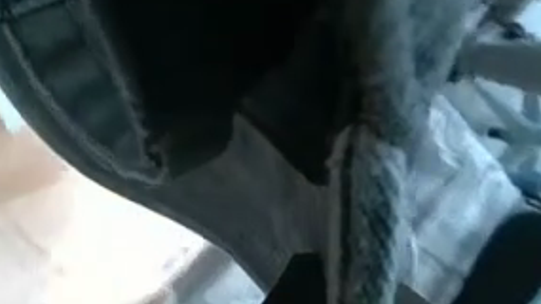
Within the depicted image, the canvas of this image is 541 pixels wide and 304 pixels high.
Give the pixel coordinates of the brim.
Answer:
[359,202]

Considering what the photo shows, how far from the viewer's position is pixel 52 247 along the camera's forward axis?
0.233 meters

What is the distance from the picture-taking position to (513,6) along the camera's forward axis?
411 millimetres

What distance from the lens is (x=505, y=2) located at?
411 mm

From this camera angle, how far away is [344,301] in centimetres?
7.3

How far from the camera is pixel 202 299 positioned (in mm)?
288

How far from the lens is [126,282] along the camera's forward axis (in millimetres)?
260

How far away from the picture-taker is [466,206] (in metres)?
0.822

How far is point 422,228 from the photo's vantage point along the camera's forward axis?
77.3 cm

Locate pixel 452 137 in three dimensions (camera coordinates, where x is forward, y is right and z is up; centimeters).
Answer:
(87.2, 25.8, 2.0)
